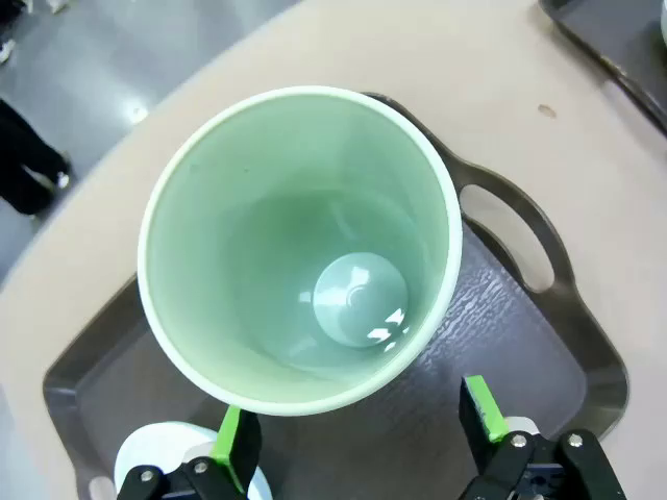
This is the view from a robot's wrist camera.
* **the light green tumbler at pixel (299, 245) depth:** 6.6 in.
* **the spot at (55, 423) range from camera:** 9.1 in.
* **the spot at (476, 283) observed depth:** 9.2 in.
* **farther object (the spot at (127, 46) | the spot at (487, 17)):** The spot at (127, 46).
* **depth of the spot at (73, 115):** 60.5 in.
* **further back: the spot at (337, 107) or the spot at (589, 184):** The spot at (589, 184).
